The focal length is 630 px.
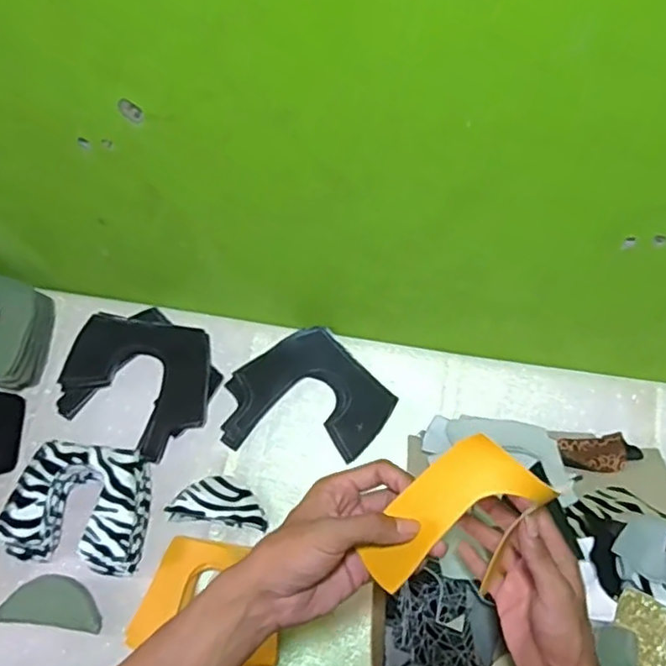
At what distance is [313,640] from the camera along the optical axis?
672 millimetres

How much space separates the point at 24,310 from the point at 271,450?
359 mm

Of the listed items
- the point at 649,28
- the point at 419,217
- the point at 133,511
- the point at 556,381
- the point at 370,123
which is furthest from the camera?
the point at 556,381

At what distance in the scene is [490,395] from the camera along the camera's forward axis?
2.627 feet

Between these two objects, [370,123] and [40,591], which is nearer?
[370,123]

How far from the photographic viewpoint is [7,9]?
0.550 meters

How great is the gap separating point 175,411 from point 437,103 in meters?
0.488

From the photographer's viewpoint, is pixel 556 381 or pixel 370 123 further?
pixel 556 381

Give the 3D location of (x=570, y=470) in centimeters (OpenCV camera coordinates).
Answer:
(28.5, 17.0, 72.3)

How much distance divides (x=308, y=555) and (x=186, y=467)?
0.432 metres

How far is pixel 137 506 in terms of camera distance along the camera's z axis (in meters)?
0.717

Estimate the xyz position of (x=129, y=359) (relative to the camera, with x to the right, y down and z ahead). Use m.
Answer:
(-0.263, 0.044, 0.840)

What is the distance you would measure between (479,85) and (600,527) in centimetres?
44.8

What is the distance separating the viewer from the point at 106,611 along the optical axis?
691 millimetres

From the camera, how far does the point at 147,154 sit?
2.061 ft

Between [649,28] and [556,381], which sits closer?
[649,28]

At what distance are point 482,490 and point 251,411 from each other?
0.470 m

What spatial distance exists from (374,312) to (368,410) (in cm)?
12.4

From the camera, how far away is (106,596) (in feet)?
2.289

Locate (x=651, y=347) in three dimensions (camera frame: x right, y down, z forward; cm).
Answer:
(36.8, 2.3, 71.6)

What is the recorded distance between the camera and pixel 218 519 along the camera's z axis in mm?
719

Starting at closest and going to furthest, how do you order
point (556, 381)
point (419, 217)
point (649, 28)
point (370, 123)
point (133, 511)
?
point (649, 28), point (370, 123), point (419, 217), point (133, 511), point (556, 381)

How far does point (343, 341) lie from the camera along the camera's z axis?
0.850 meters
